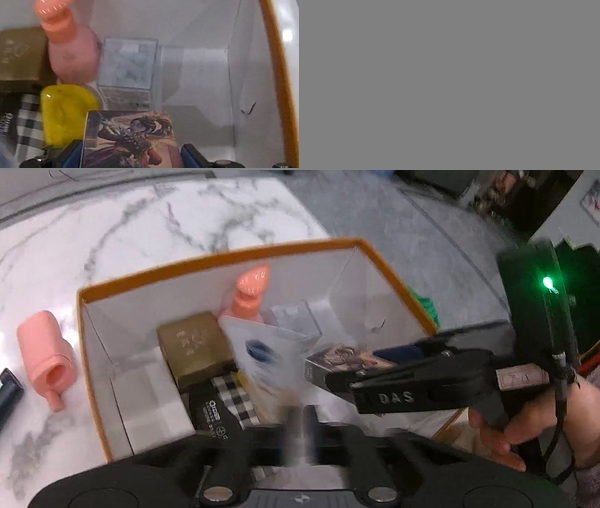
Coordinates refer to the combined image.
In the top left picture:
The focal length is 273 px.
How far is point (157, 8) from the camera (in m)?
0.221
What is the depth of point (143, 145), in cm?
13.8
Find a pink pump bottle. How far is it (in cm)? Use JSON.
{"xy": [71, 46], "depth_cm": 21.8}
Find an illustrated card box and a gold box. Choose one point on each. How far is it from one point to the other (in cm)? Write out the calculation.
Illustrated card box: at (132, 159), depth ≈ 13.1 cm
Gold box: at (17, 61), depth ≈ 23.2 cm
Gap across the image ≈ 12.1 cm
Depth gap = 23.2 − 13.1 = 10.1 cm
Total distance = √(gap across the image² + depth gap²) = √(12.1² + 10.1²) = 15.8 cm
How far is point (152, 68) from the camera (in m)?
0.215
